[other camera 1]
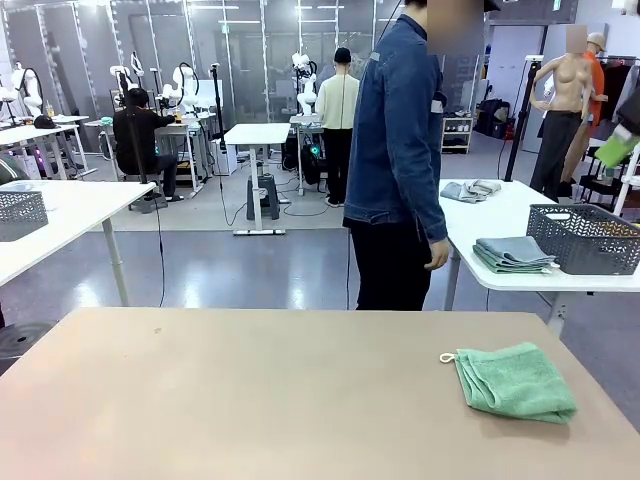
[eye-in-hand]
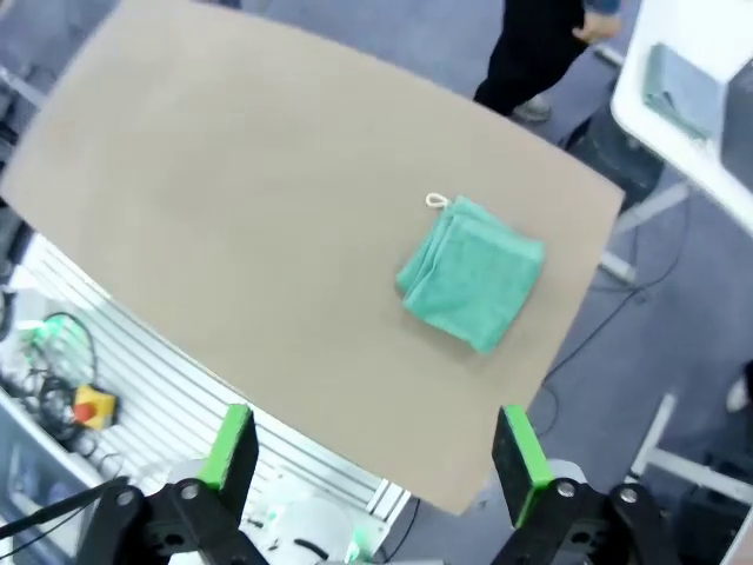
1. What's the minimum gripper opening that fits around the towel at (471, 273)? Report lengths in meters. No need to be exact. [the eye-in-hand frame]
About 0.17 m.
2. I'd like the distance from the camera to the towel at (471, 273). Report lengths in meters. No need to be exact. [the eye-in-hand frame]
It's roughly 0.61 m from the lens.
